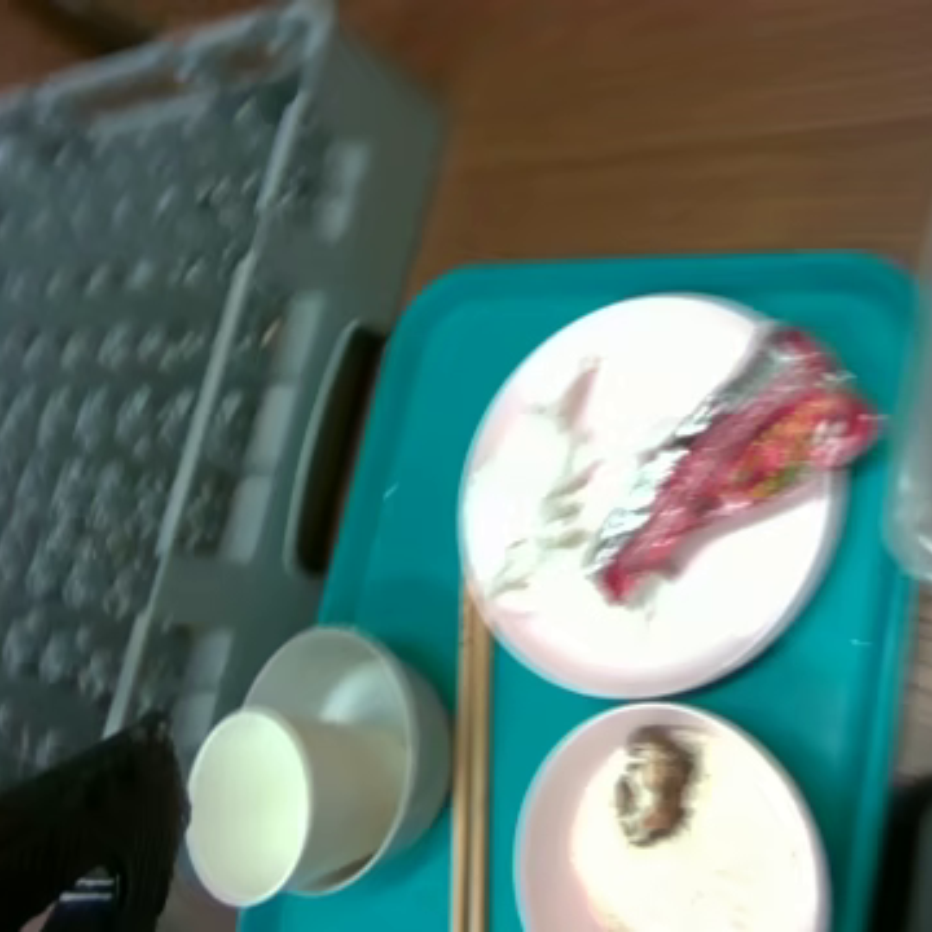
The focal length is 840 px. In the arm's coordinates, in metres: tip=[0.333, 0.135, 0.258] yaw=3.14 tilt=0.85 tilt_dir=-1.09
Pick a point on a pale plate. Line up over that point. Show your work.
Pale plate: at (666, 340)
Spot straight below the gripper: (909, 741)
Offset right in the picture ≈ -0.090 m
Offset up in the picture ≈ 0.184 m
Picture right, in the arm's axes = (cos(yaw), sin(yaw)) = (cos(3.14), sin(3.14)) = (-1.000, 0.002)
Picture up, in the arm's axes = (-sin(yaw), cos(yaw)) = (-0.002, -1.000)
Move = offset right · picture right + offset up · picture up = -0.090 · (-1.000, 0.002) + 0.184 · (-0.002, -1.000) = (0.090, -0.184) m
Target = tip + move = (0.333, 0.135) + (0.090, -0.184) = (0.423, -0.049) m
Length of the move = √(0.090² + (-0.184)²) = 0.205 m
Already lined up (within 0.02 m)? 0.205 ≥ 0.02, so no
